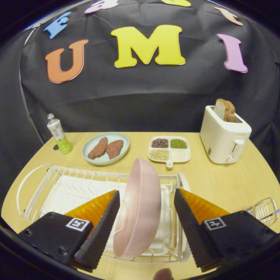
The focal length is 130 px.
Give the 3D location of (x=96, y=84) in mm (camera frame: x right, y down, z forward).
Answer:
(-232, -334, 577)

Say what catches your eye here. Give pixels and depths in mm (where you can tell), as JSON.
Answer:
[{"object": "small wire basket", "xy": [262, 210]}, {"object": "white dish rack", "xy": [51, 191], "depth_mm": 327}, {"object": "toaster", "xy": [224, 136], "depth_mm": 324}, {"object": "pink plate", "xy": [139, 208]}, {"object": "bottle", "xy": [59, 134], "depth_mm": 459}, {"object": "wooden table", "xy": [237, 178], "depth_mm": 314}]

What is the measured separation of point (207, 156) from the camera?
1.458 ft

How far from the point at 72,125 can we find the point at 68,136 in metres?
0.094

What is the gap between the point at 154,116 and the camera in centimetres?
66.4

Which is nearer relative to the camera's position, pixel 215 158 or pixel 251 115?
pixel 215 158

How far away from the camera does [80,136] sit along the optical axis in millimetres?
689

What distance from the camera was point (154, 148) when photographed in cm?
50.2

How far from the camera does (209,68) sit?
45.4 centimetres

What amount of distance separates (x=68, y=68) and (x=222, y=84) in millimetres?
850

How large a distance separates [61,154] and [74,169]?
0.896ft

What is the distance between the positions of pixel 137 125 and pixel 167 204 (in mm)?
523

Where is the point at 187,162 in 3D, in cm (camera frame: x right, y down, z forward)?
(16.9, 9.6, 42.5)

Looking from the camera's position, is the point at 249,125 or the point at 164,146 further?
the point at 249,125

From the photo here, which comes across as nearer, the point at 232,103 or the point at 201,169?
the point at 201,169

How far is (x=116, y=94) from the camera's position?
0.607m

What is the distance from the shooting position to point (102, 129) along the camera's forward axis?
0.744 metres

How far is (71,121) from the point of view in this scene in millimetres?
727
